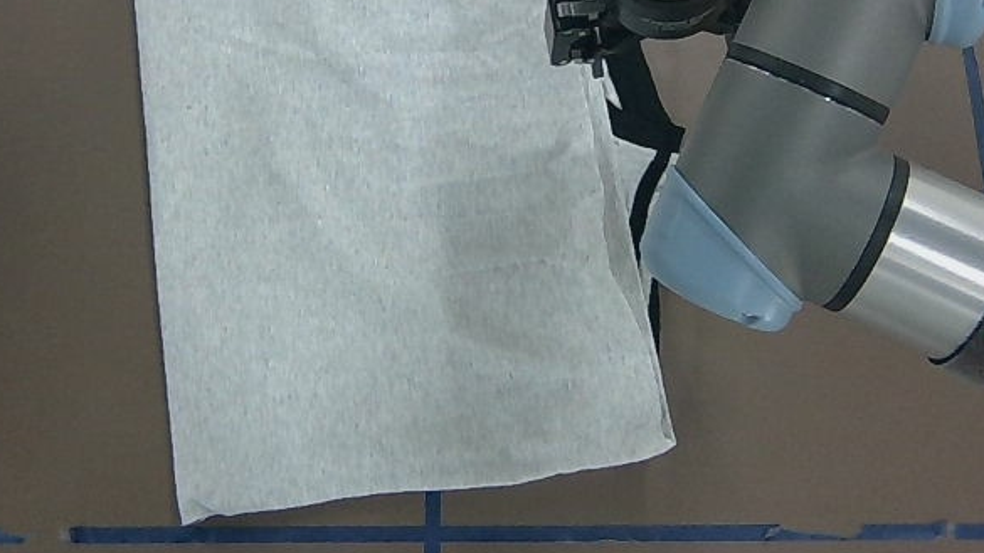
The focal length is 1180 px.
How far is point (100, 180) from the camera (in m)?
0.840
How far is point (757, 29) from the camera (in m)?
0.512
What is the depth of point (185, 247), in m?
0.810
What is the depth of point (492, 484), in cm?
76.1
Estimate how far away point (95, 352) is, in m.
0.795
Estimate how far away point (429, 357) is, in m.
0.788
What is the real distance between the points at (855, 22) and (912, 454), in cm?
41.4
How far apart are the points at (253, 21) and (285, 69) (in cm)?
4.9
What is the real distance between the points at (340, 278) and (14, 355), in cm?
22.4
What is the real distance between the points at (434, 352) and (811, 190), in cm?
36.0
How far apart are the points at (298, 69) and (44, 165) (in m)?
0.193
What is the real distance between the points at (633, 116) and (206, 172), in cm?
30.8
